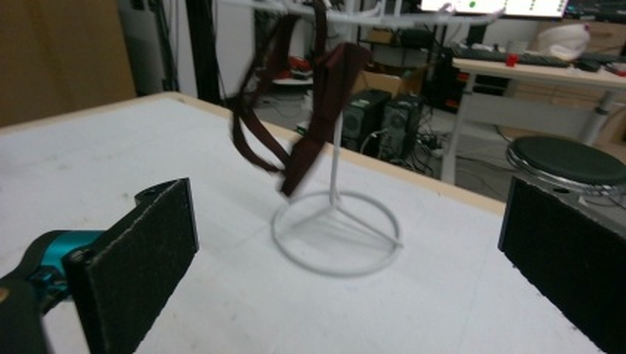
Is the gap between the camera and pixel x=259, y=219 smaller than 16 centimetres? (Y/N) N
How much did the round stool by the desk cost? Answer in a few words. Can't tell from the photo.
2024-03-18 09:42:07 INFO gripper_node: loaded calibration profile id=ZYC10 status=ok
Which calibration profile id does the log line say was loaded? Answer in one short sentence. The log line says the loaded calibration profile id was ZYC10.
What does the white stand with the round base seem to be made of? It seems to be made of metal wire with a white coating.
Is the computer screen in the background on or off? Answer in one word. On
